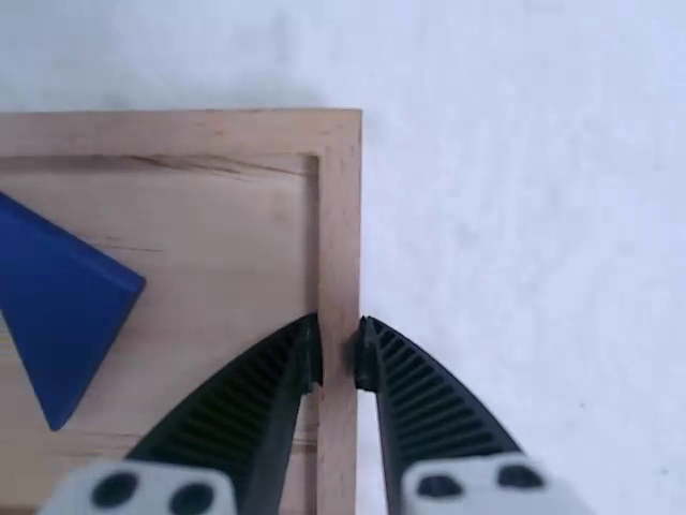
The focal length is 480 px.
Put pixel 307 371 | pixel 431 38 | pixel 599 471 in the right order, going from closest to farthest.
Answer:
pixel 307 371 → pixel 431 38 → pixel 599 471

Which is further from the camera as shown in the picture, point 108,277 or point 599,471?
point 599,471

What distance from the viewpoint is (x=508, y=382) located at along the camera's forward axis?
0.16 meters

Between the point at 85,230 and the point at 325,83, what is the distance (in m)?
0.08

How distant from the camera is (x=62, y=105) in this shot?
145 mm

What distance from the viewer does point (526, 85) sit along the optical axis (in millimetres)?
143

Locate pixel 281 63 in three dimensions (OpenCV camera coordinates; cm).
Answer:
(-2.2, -5.7, 14.3)

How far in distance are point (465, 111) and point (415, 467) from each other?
0.345 ft

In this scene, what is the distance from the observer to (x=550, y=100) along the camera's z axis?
0.14m

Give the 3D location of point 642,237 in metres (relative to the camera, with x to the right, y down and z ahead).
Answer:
(0.089, -0.006, 0.151)

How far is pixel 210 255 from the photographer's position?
140mm

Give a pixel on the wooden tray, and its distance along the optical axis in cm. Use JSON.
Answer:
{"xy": [182, 131], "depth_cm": 12.5}

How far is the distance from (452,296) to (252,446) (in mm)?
87

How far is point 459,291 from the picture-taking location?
0.15 metres

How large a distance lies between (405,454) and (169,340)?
3.50 inches

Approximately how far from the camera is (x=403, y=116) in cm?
14.5

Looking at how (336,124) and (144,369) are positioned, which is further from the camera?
(144,369)

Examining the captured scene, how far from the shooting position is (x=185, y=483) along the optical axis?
0.07 meters
